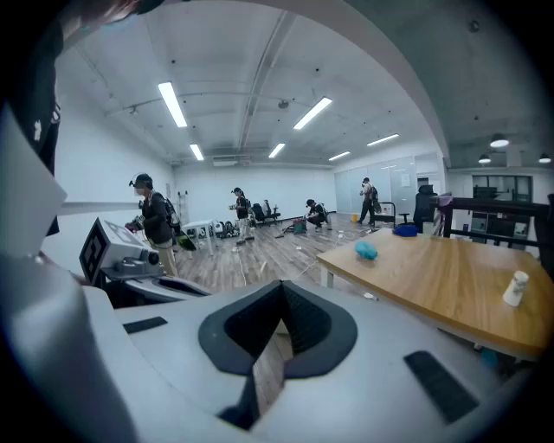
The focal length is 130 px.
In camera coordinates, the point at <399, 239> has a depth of 2 feet.
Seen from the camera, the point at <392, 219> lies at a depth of 8 feet.
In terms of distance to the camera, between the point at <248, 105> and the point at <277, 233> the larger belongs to the point at <277, 233>.
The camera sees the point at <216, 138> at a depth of 12 feet.
